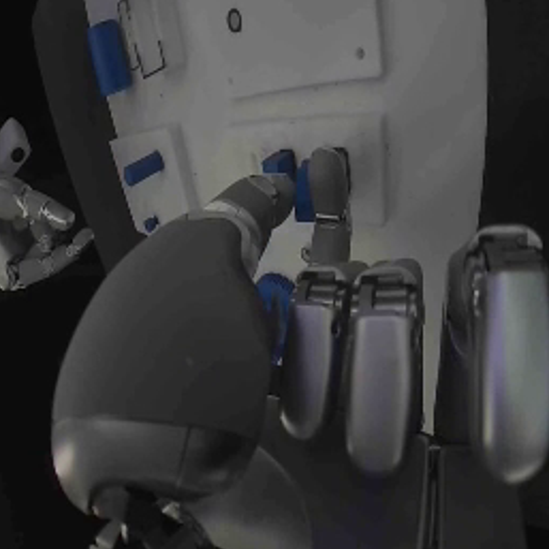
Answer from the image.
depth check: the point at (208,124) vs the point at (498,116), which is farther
Probably the point at (208,124).
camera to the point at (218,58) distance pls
Its depth is about 17.9 centimetres.
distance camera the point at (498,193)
Estimated at 11.8 centimetres.
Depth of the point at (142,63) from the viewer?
The camera is 20.5 centimetres from the point at (142,63).
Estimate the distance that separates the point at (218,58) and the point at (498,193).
Straight line: 18.8 centimetres.
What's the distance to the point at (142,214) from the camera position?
That's 33.8 centimetres.
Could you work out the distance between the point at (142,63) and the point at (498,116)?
25.7 centimetres or so.
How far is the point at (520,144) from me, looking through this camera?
Around 10.1 centimetres.
